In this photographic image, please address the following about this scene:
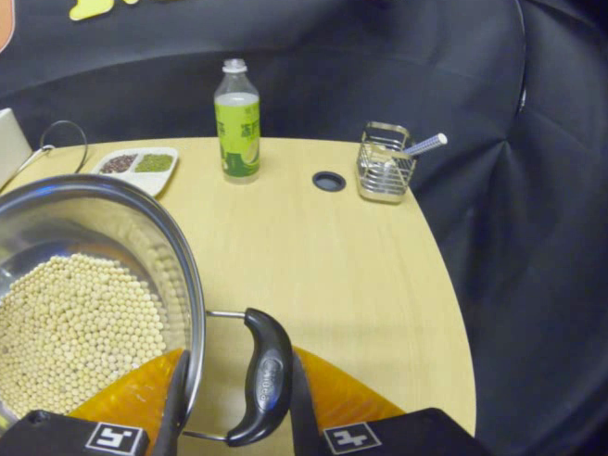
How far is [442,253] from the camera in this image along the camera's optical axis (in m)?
0.959

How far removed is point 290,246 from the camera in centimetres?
38.2

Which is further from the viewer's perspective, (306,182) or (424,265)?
(306,182)

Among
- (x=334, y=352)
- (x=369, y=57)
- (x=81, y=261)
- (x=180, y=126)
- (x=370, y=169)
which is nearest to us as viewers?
(x=81, y=261)

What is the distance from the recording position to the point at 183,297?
0.151 m

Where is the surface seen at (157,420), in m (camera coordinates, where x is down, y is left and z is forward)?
(0.072, 0.043, 0.069)

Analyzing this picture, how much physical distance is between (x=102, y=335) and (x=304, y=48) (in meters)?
0.660

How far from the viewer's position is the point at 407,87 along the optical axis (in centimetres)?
60.9

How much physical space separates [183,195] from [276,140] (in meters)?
0.246

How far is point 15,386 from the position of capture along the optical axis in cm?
11.1

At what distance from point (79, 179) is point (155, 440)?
0.682ft

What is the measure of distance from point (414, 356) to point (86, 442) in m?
0.316

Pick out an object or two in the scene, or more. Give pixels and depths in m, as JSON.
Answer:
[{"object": "wooden table", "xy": [340, 268], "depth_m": 0.363}]

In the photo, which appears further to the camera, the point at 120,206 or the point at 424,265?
the point at 424,265

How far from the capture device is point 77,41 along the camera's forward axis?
0.399 m

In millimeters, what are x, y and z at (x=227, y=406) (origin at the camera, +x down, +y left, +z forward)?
(185, 59, 220)

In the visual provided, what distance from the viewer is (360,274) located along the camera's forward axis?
35.9 centimetres

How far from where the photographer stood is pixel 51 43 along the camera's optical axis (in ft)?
1.216
